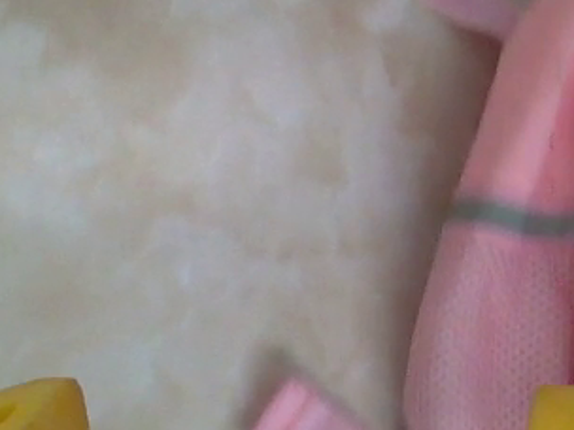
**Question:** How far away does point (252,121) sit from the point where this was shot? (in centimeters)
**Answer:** roughly 24.8 centimeters

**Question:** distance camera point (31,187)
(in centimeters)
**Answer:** roughly 21.7 centimeters

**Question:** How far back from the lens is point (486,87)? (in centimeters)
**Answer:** roughly 29.0 centimeters

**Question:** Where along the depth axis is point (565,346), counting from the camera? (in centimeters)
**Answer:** roughly 23.8 centimeters

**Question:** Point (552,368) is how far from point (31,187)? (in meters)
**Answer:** roughly 0.169 meters

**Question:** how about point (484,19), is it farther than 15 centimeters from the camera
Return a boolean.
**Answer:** true

